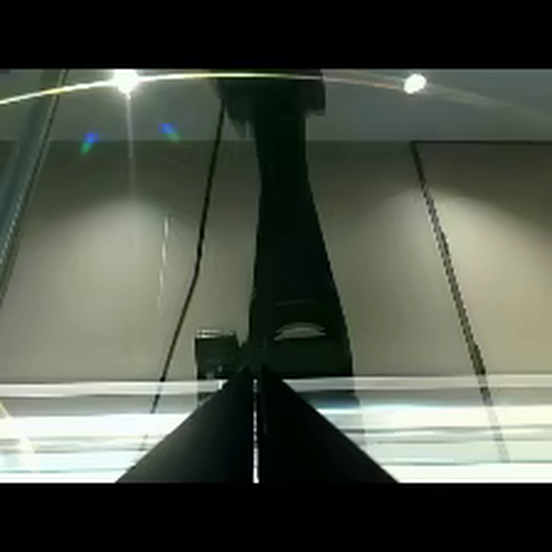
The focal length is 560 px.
Between the point at [237, 388] and the point at [195, 447], the object deeper in the scene is the point at [237, 388].
The distance from the point at [368, 464] to the point at [198, 432] is 43 mm.
The point at [351, 459] appears at a camera distance of 132 mm.
The Euclidean distance from the point at [195, 447] to the point at [237, 388] measures 42 mm.
The point at [368, 464] appears at a camera distance of 130 mm.
The point at [198, 432] is at a depth of 146 mm.
